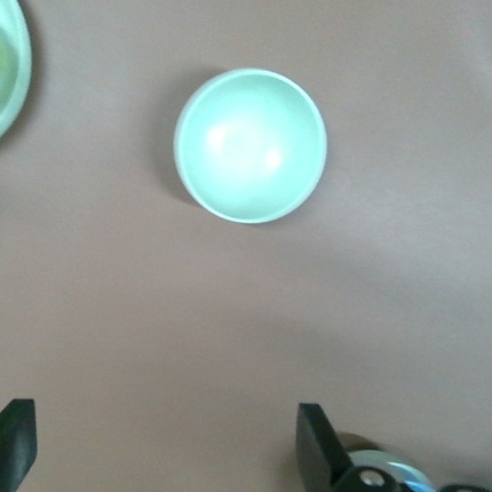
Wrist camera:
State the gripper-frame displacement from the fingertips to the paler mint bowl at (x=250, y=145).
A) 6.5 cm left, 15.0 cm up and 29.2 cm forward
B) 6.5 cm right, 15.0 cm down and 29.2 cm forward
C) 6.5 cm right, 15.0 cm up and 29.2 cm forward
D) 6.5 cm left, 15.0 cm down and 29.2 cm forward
C) 6.5 cm right, 15.0 cm up and 29.2 cm forward

